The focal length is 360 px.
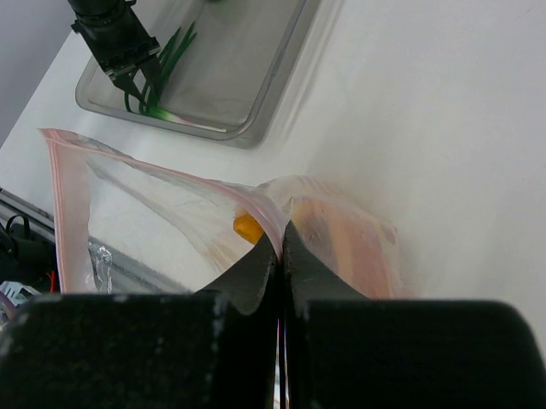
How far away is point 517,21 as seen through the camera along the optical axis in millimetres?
441

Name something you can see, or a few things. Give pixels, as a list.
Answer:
- pink zipper [67, 205]

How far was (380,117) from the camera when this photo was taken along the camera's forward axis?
0.459m

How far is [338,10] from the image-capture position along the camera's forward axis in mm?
531

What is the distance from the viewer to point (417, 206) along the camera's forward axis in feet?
1.350

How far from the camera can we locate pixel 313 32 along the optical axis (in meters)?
0.534

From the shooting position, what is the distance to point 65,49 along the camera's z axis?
71.2cm

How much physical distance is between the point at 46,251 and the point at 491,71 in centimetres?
66.5

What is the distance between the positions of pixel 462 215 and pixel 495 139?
10.0 centimetres

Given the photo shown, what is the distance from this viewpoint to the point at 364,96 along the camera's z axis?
476mm

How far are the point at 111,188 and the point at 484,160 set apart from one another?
1.761ft

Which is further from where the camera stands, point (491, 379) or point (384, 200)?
point (384, 200)

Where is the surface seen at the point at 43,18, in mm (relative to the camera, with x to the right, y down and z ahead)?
(-459, -372, 724)

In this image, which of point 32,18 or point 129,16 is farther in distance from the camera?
point 32,18

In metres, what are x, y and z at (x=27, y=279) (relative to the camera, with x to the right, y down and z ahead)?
(-0.356, 0.109, 0.522)

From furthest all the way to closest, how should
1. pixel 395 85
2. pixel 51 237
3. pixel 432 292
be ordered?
pixel 51 237 > pixel 395 85 > pixel 432 292

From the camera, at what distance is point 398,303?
35mm

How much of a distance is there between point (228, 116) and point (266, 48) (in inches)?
4.86
